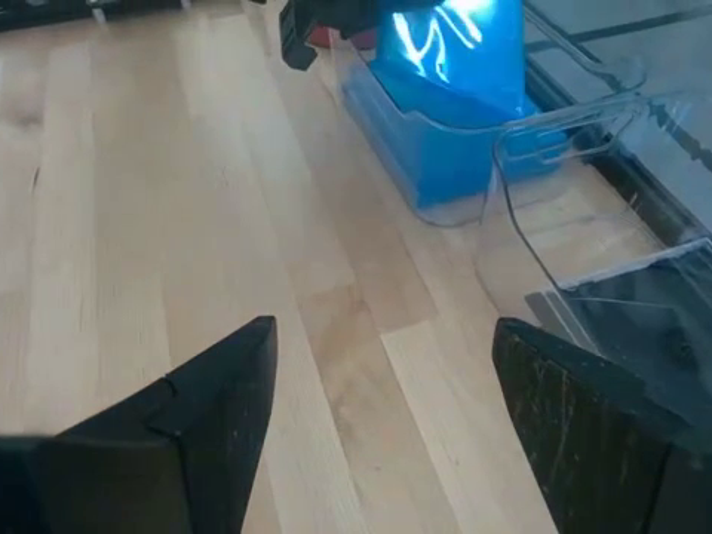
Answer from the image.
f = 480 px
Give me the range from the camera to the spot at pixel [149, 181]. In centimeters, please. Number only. 41.6
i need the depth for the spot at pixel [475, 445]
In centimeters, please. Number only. 29.1
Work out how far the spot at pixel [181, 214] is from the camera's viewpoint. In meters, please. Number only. 0.394
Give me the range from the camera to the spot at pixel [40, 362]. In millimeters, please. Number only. 312
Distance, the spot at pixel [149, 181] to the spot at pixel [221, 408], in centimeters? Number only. 39.2
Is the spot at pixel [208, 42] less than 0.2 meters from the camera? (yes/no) No
